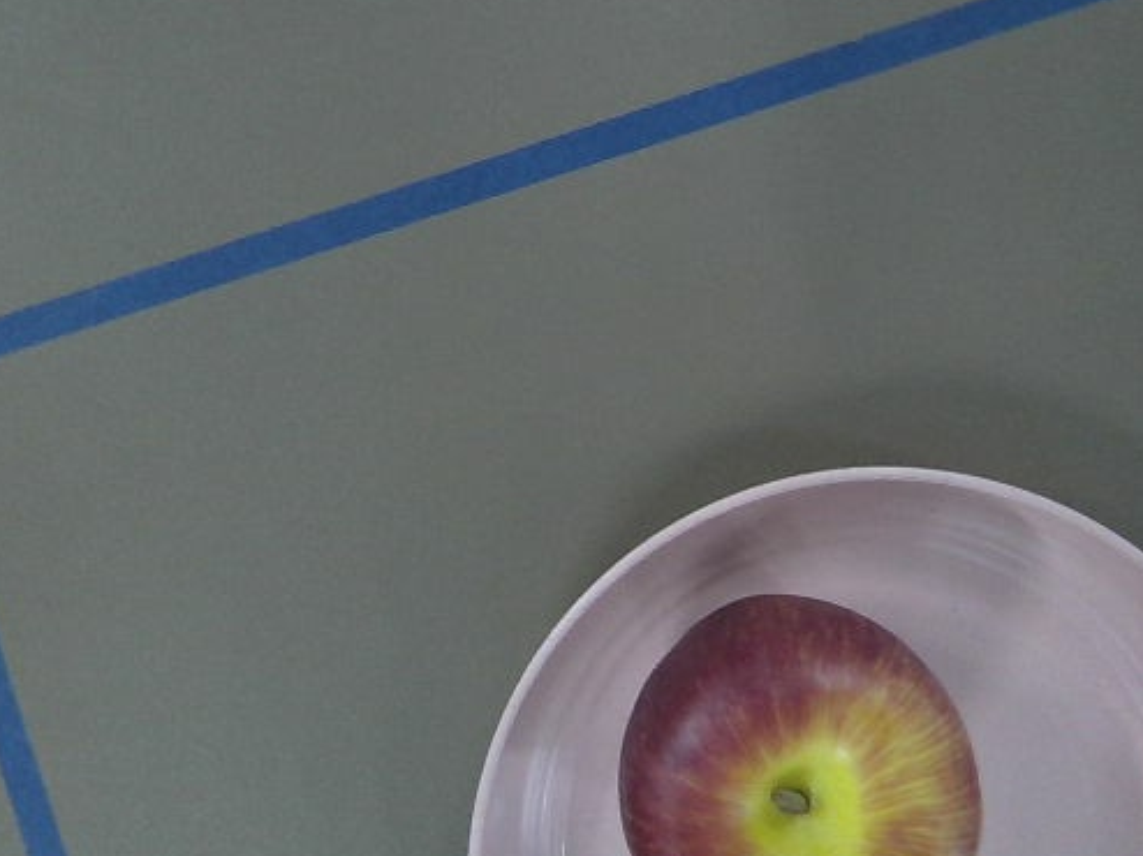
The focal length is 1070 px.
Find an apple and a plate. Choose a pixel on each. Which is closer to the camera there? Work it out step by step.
Apple: pixel (797, 764), depth ≈ 21.2 cm
Plate: pixel (1141, 799), depth ≈ 27.1 cm
Depths: 21.2 < 27.1
Closer to the camera: apple
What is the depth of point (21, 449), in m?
0.288
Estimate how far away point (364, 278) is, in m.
0.285
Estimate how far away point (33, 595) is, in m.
0.288
